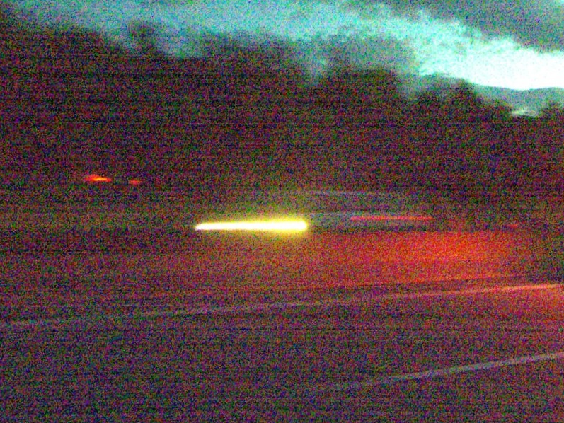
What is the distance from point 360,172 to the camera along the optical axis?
4331 cm

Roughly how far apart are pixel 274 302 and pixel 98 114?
3033 cm

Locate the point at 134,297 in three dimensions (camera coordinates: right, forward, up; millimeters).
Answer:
(-1965, 9486, -1106)

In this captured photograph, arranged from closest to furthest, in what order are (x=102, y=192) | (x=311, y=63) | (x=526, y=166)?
1. (x=102, y=192)
2. (x=526, y=166)
3. (x=311, y=63)

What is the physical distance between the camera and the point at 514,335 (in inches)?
290

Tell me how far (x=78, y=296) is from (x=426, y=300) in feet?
15.3

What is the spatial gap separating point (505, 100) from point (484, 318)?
1929 inches

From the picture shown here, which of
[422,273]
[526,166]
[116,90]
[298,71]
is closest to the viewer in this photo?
[422,273]

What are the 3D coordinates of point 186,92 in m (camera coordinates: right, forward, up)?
(-5.47, 40.31, 6.59)

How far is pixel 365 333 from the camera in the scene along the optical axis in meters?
7.44

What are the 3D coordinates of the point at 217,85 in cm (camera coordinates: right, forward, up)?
(-416, 4548, 788)

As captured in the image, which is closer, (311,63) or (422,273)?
(422,273)

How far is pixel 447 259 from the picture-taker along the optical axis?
12.3 m

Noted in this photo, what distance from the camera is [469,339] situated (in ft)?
23.7

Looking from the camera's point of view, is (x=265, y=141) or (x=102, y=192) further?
(x=265, y=141)

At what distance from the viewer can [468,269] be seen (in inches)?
491

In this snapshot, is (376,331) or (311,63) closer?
(376,331)

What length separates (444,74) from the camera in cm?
4992

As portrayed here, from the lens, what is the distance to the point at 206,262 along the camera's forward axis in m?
10.2

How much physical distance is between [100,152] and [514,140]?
111ft

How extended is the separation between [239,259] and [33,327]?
356cm

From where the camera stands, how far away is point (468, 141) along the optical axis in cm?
4582

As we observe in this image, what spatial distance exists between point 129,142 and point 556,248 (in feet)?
97.9
